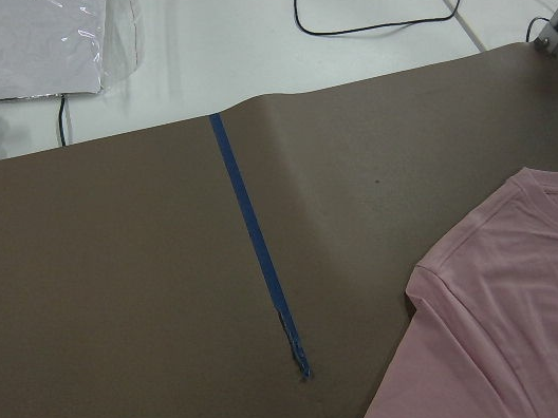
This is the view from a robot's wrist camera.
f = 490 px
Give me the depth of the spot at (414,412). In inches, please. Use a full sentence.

The photo places the spot at (414,412) at a depth of 13.9 inches.

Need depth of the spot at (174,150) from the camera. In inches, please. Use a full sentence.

In camera coordinates, the spot at (174,150) has a depth of 17.6 inches.

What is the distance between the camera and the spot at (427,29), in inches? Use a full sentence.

Judging by eye, the spot at (427,29) is 27.9 inches from the camera.

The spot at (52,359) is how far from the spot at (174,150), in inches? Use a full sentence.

A string stretched from the spot at (174,150) to the spot at (52,359) would measure 7.9 inches.

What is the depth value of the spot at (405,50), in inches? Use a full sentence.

The spot at (405,50) appears at a camera distance of 27.0 inches.

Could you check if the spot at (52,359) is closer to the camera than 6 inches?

no

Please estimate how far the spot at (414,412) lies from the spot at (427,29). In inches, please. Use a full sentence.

The spot at (414,412) and the spot at (427,29) sit about 21.7 inches from each other.

